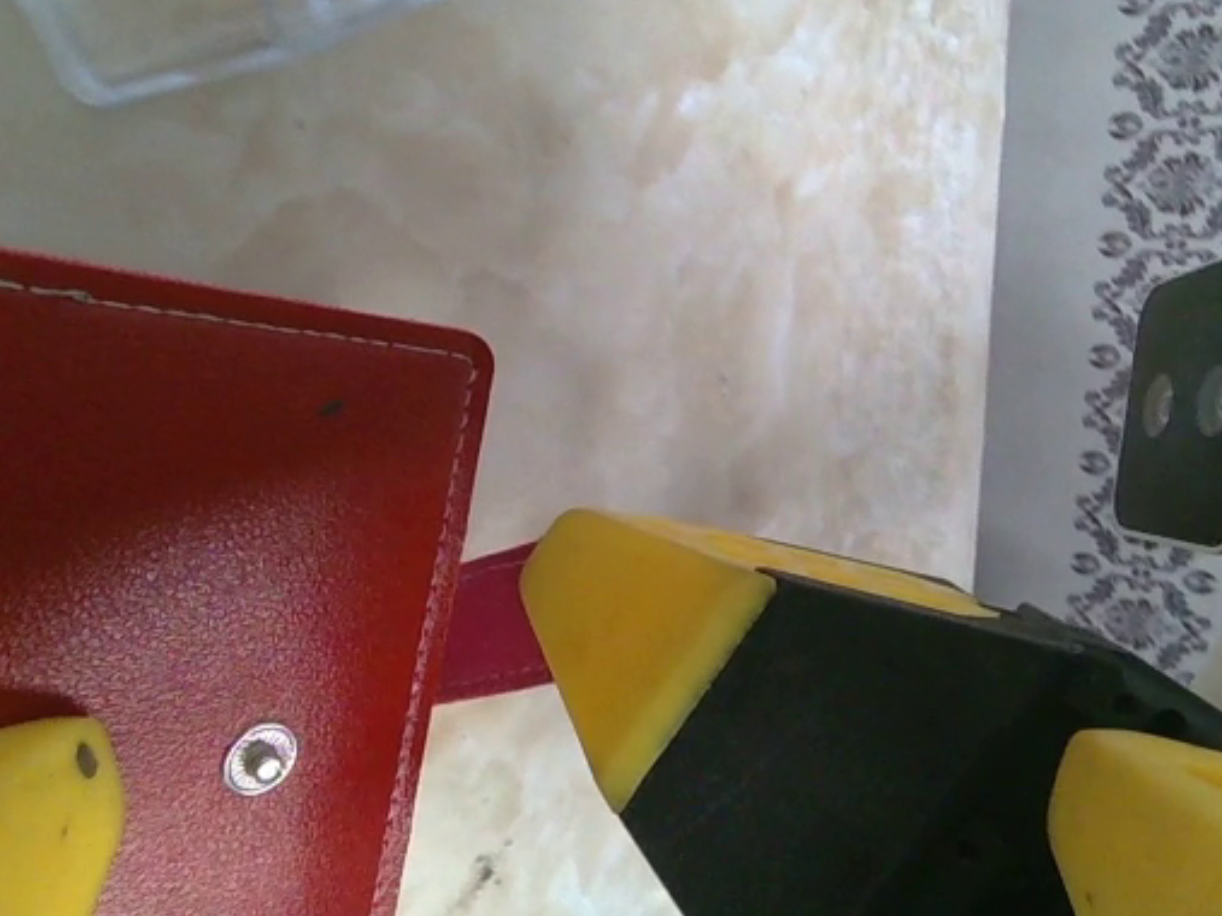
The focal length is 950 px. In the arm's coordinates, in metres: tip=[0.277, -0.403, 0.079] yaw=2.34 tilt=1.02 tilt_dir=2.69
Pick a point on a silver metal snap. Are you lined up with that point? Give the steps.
Silver metal snap: pixel (259, 762)
Spot straight below the gripper: (344, 690)
Error right in the picture ≈ -0.011 m
Error up in the picture ≈ -0.007 m
Picture right, in the arm's axes = (cos(yaw), sin(yaw)) = (cos(2.34), sin(2.34)) = (-0.696, 0.718)
Picture up, in the arm's axes = (-sin(yaw), cos(yaw)) = (-0.718, -0.696)
Move = error right × picture right + error up × picture up = -0.011 × (-0.696, 0.718) + (-0.007) × (-0.718, -0.696) = (0.013, -0.003) m
Target = tip + move = (0.277, -0.403) + (0.013, -0.003) = (0.290, -0.406) m
Distance to move = √(0.013² + (-0.003)²) = 0.013 m
Lined up (within 0.02 m)? 0.013 < 0.02, so yes
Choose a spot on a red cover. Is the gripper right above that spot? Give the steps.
Red cover: pixel (162, 509)
Spot straight below the gripper: (344, 690)
Error right in the picture ≈ -0.020 m
Error up in the picture ≈ 0.025 m
Picture right, in the arm's axes = (cos(yaw), sin(yaw)) = (cos(2.34), sin(2.34)) = (-0.696, 0.718)
Picture up, in the arm's axes = (-sin(yaw), cos(yaw)) = (-0.718, -0.696)
Move = error right × picture right + error up × picture up = -0.020 × (-0.696, 0.718) + 0.025 × (-0.718, -0.696) = (-0.004, -0.032) m
Target = tip + move = (0.277, -0.403) + (-0.004, -0.032) = (0.273, -0.435) m
Distance to move = √((-0.004)² + (-0.032)²) = 0.032 m
Lined up (within 0.02 m)? 0.032 ≥ 0.02, so no
